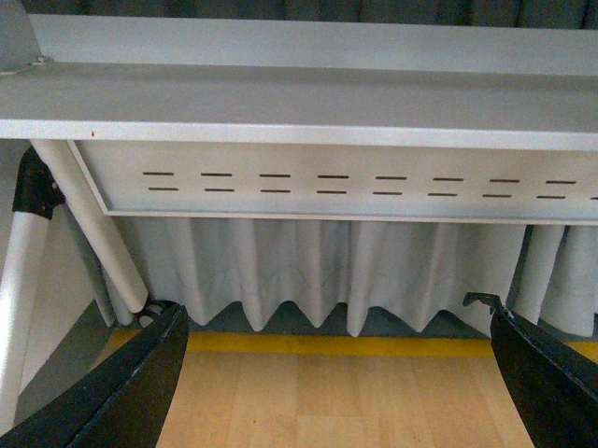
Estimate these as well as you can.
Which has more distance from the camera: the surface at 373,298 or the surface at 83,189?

the surface at 373,298

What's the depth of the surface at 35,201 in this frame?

51.2 cm

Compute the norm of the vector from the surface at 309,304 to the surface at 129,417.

73.7 cm

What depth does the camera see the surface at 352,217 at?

62.4 cm

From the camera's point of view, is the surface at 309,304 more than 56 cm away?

yes

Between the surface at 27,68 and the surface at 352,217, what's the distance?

53.0 cm

